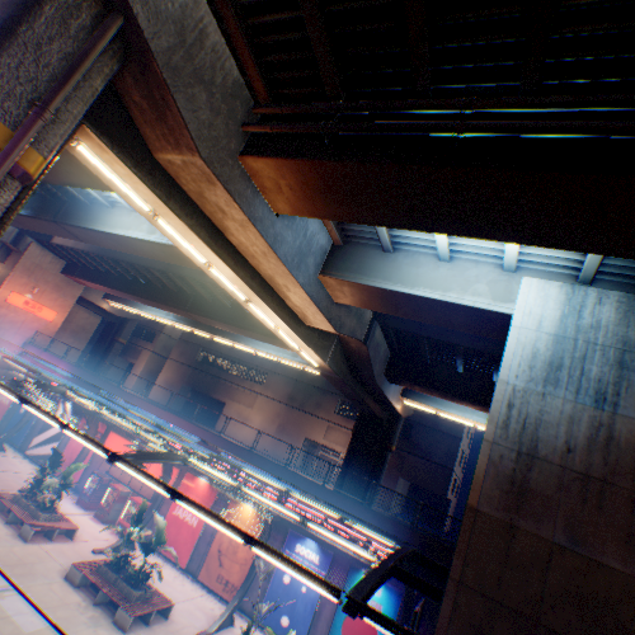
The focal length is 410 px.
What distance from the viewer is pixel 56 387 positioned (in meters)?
16.7

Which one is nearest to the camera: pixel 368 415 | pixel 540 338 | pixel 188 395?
pixel 540 338

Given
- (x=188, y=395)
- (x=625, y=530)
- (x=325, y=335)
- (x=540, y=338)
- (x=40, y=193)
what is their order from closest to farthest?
(x=625, y=530), (x=540, y=338), (x=325, y=335), (x=40, y=193), (x=188, y=395)

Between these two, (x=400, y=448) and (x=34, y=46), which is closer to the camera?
(x=34, y=46)

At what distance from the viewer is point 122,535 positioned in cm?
1835

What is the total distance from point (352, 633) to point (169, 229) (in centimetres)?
1964

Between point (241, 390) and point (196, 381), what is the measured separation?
716cm

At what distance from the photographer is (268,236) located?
10495 millimetres

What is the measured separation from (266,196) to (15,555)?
62.1 ft

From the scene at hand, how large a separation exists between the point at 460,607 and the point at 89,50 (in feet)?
40.3

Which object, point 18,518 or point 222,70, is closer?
point 222,70

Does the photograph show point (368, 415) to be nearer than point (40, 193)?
No

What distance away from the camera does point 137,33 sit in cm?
626

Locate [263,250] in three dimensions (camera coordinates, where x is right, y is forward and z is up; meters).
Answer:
(-1.50, 11.10, 1.86)

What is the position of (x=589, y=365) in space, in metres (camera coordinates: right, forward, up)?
(6.38, 9.83, -1.09)

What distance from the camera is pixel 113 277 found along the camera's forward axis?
1344 inches

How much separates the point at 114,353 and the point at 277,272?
3998cm

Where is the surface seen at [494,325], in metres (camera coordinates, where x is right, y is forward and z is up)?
(5.11, 11.97, -0.21)

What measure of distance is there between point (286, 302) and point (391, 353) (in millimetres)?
10355

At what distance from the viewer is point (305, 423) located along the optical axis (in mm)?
45947

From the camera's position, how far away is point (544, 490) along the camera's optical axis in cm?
918

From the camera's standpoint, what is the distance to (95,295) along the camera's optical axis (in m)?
40.9

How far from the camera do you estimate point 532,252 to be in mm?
10598
